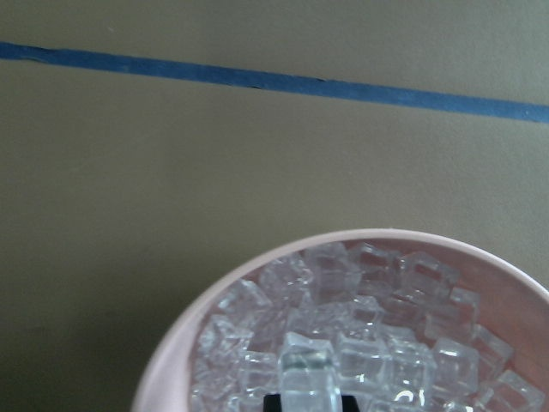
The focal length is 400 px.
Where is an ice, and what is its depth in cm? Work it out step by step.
Location: (456, 360)
Edges: (455, 341), (455, 396)
Size in the image = 396 - 341 = 55 px
Real size ≈ 2.8 cm
Distance from the camera = focal length * real size / size in the image = 400 * 2.8 / 55 = 20.4 cm
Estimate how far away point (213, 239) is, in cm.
24.9
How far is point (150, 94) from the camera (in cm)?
24.0
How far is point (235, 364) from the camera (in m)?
0.206
